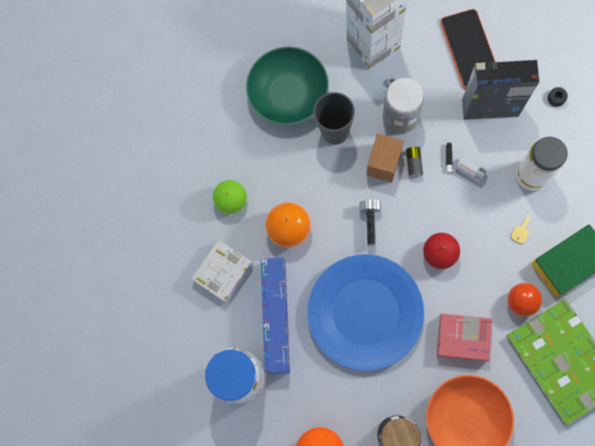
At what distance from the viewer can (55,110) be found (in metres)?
1.52

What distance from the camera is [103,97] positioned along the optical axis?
4.991ft

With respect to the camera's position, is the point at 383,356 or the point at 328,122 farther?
the point at 328,122

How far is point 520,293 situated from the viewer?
4.402ft

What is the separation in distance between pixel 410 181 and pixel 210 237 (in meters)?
0.37

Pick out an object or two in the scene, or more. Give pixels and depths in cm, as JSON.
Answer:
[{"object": "gear", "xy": [558, 93], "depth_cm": 145.5}, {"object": "battery", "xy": [414, 162], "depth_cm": 142.9}]

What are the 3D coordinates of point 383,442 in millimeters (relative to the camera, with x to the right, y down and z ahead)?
(131, 336, 1240)

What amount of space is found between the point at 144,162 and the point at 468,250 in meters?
0.60

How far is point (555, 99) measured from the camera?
4.738 ft

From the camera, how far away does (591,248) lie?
4.477 ft

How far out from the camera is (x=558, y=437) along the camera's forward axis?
1.34 metres

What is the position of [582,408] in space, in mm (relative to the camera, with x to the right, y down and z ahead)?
(468, 305, 1331)

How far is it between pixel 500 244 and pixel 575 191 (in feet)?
0.53

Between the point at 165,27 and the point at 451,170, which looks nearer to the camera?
the point at 451,170

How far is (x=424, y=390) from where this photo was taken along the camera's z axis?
1.37 meters

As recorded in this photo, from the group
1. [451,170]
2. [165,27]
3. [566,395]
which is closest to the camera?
[566,395]

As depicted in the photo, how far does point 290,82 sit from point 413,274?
41.9 cm

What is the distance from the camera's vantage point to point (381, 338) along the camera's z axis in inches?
54.75
